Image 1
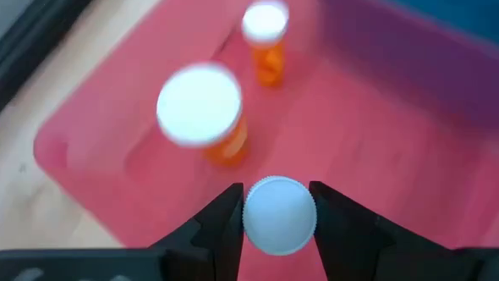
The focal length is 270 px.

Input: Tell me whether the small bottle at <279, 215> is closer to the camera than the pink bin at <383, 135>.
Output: yes
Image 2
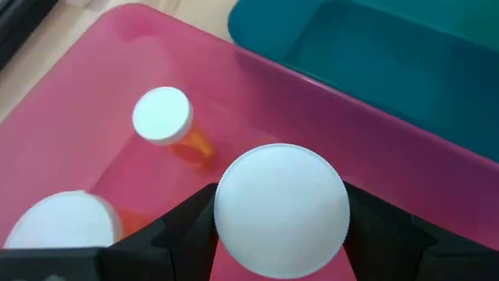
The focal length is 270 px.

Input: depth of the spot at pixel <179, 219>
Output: Its depth is about 7 centimetres.
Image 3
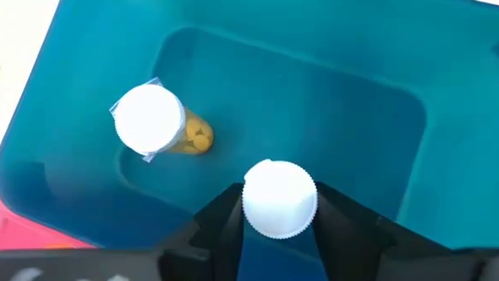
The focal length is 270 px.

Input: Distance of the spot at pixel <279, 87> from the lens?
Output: The depth is 17 centimetres.
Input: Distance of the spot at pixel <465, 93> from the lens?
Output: Estimated at 13 centimetres.
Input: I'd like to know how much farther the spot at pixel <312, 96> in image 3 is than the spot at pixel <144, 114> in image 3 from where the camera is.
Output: 6 centimetres, approximately.
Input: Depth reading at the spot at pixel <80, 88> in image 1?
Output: Close to 16 centimetres.
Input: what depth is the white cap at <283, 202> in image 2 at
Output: The camera is 9 centimetres from the white cap at <283, 202> in image 2.
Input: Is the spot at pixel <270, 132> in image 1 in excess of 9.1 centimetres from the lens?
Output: yes
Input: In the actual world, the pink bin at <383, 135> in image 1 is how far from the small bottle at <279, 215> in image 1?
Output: roughly 14 centimetres
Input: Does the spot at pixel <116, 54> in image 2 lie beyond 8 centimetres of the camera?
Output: yes
